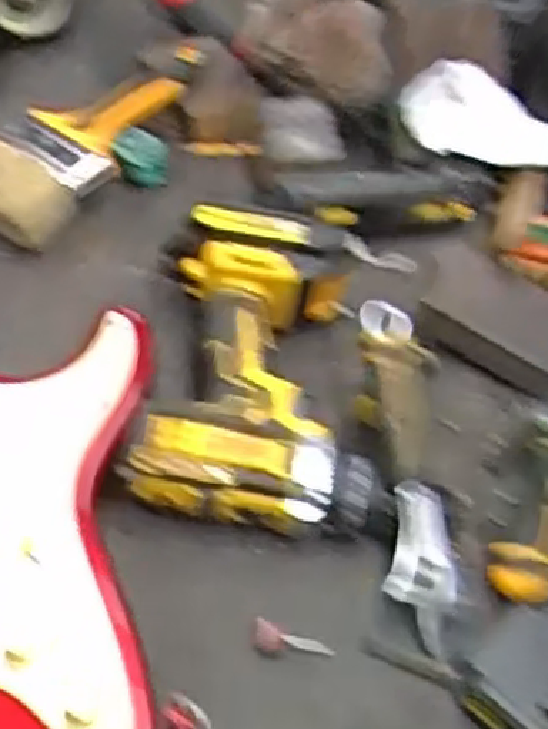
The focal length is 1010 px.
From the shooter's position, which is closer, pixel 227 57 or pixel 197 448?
pixel 197 448

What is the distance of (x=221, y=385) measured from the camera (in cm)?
61.0

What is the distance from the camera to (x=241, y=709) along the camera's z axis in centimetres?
52.3

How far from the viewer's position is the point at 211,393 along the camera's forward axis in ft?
1.991

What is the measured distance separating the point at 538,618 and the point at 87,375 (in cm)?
29.5

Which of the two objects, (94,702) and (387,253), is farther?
(387,253)

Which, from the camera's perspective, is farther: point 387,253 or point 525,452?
point 387,253

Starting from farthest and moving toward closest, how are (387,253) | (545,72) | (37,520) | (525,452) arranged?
(545,72), (387,253), (525,452), (37,520)

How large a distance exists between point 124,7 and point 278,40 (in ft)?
0.767

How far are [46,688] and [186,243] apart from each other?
304 millimetres

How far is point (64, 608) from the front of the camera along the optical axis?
50.5cm

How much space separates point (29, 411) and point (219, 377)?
0.114 m

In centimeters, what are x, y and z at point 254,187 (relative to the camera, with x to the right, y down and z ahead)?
(-1.4, -12.6, 72.9)

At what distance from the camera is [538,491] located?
616mm

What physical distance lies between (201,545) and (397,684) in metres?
0.138

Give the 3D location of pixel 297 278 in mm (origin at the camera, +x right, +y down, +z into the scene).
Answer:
(15, -55, 652)

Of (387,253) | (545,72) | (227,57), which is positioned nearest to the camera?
(387,253)

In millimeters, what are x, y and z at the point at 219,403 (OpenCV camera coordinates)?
(-33, 23, 597)

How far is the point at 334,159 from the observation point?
0.752m

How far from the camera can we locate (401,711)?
1.733 ft

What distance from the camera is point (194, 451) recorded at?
564 millimetres

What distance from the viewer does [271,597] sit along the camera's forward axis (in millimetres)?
564

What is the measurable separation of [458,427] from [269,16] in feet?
1.258
